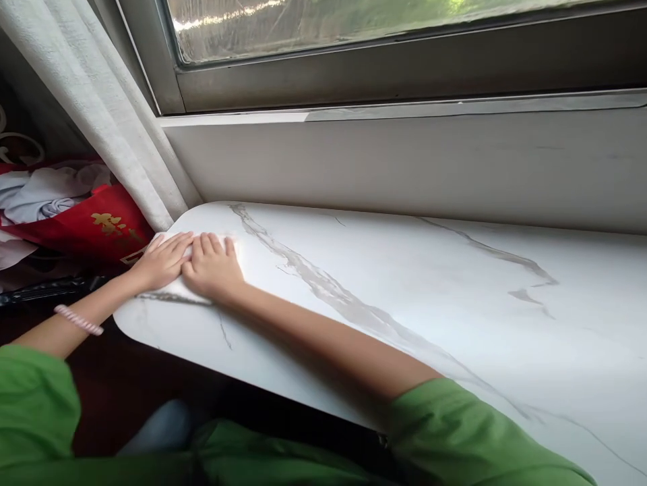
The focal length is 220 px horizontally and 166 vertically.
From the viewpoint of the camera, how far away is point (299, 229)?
0.425 m

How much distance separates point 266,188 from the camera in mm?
432

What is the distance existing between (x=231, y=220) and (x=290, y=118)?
23.2 centimetres

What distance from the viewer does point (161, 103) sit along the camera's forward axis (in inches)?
14.68

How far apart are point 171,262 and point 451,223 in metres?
0.477

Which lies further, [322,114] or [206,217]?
[206,217]

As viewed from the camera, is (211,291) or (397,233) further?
(397,233)

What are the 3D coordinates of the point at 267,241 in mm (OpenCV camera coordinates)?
(-90, -4, 388)

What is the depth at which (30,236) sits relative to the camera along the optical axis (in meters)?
0.190

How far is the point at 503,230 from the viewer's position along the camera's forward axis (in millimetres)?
519

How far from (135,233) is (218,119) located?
0.320 meters

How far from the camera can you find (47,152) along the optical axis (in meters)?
0.253

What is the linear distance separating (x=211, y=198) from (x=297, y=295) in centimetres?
34.8

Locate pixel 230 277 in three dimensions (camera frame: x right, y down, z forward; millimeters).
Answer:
(-113, 60, 268)

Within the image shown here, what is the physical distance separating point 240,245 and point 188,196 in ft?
0.719

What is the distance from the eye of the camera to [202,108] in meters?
0.386

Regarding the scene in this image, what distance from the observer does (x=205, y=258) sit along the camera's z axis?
28.3 centimetres

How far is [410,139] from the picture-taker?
0.386m

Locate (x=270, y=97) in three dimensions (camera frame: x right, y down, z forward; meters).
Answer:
(-0.087, -0.346, 0.400)

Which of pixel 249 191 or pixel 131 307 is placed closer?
pixel 131 307

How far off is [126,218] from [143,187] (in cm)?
8.8
